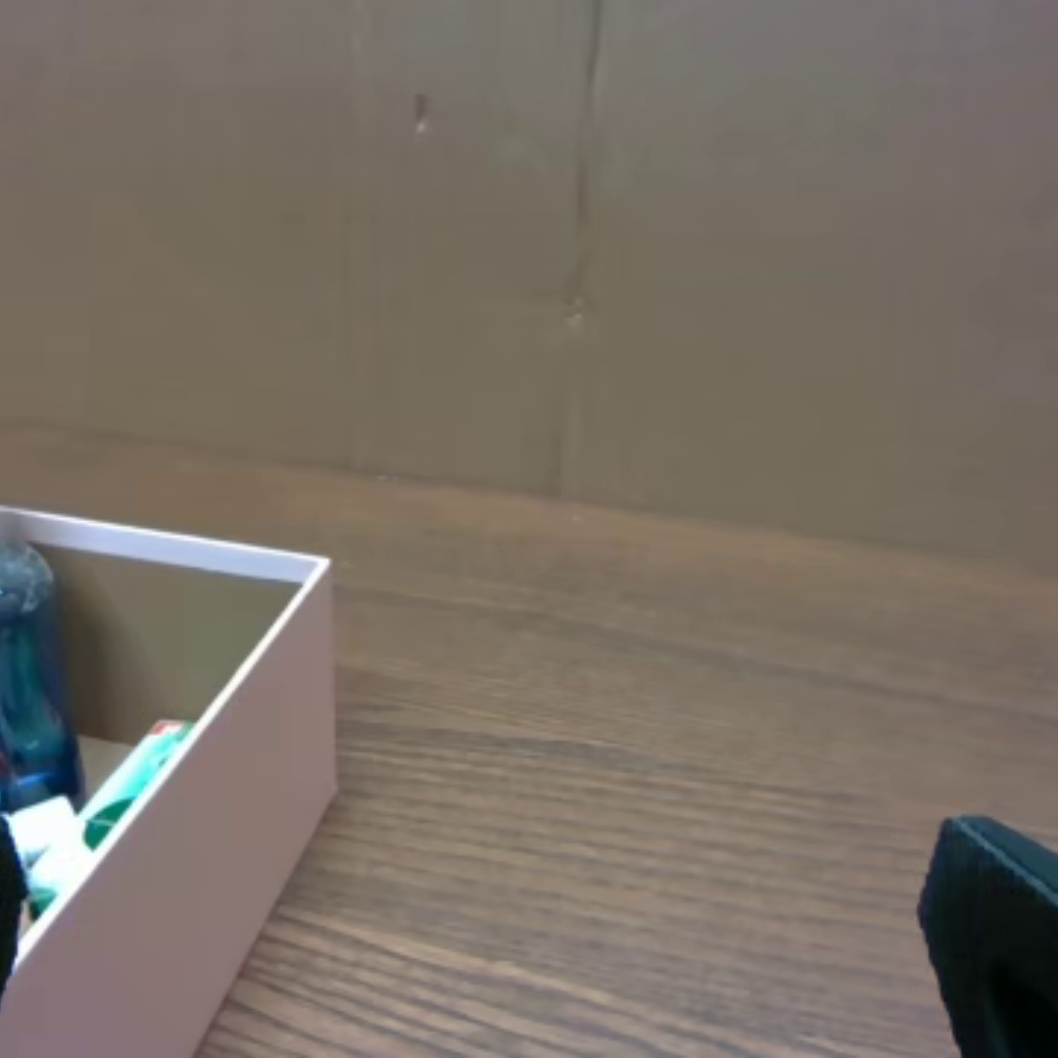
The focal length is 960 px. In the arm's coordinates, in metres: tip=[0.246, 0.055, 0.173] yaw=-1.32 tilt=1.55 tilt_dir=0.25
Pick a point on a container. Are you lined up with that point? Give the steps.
Container: pixel (218, 794)
Where the gripper would land if lowered straight down: below the image
Error right in the image ≈ -0.061 m
Error up in the image ≈ 0.131 m
Image right, in the arm's axes = (cos(yaw), sin(yaw)) = (cos(-1.32), sin(-1.32)) = (0.248, -0.969)
Image up, in the arm's axes = (-sin(yaw), cos(yaw)) = (0.969, 0.248)
Move = error right × image right + error up × image up = -0.061 × (0.248, -0.969) + 0.131 × (0.969, 0.248) = (0.112, 0.092) m
Goal = tip + move = (0.246, 0.055) + (0.112, 0.092) = (0.358, 0.147) m
Length of the move = √(0.112² + 0.092²) = 0.145 m
Lined up (within 0.02 m)? 0.145 ≥ 0.02, so no
